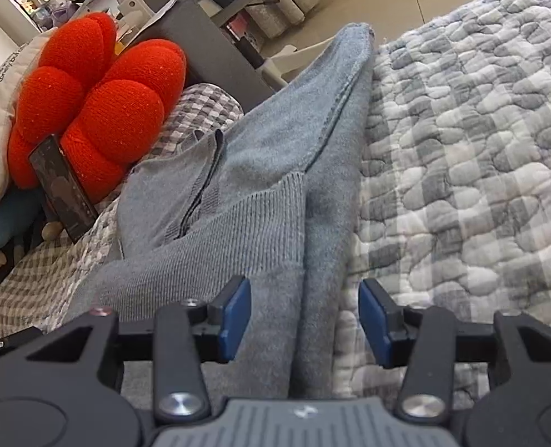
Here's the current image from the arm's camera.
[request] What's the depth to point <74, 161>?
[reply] From the viewpoint of this photo, point <74, 161> is 54.2 cm away.
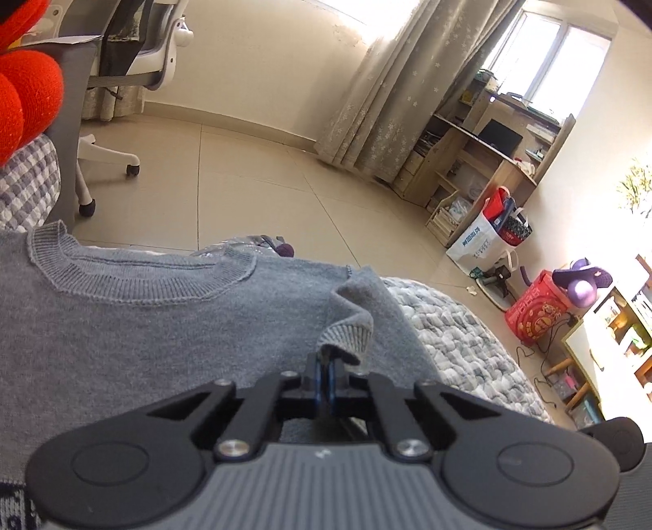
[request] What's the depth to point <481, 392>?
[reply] From the viewpoint of this photo, point <481, 392> is 24.5 cm away.
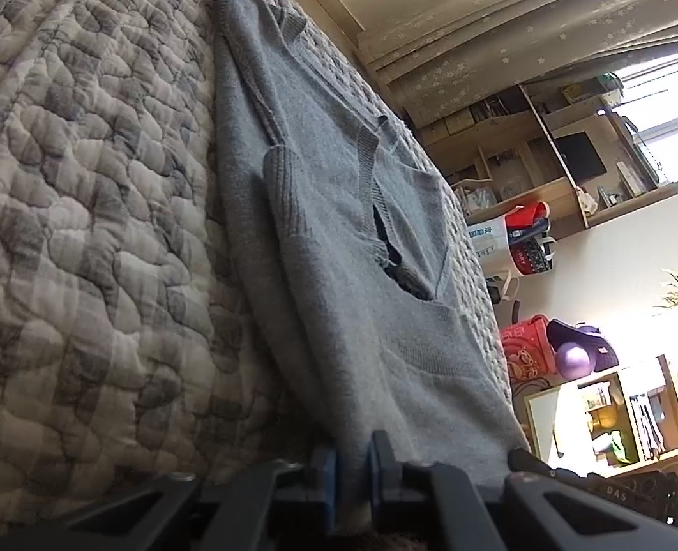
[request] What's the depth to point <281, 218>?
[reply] From the viewpoint of this photo, point <281, 218> is 19.2 cm away.
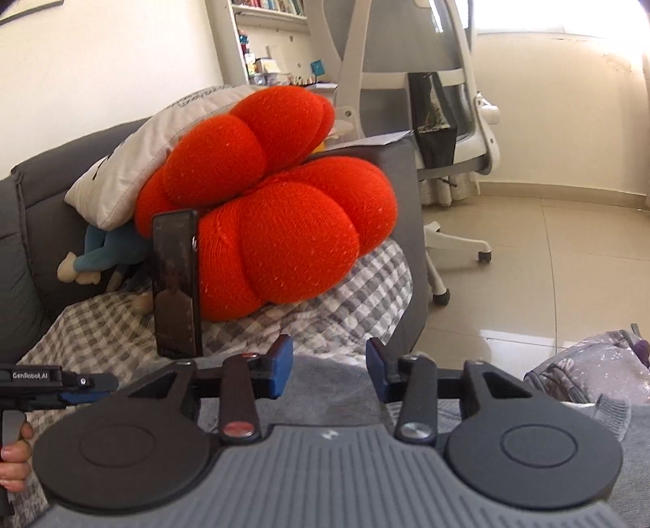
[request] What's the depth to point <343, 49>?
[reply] From the viewpoint of this photo, point <343, 49> is 59.8 cm away.
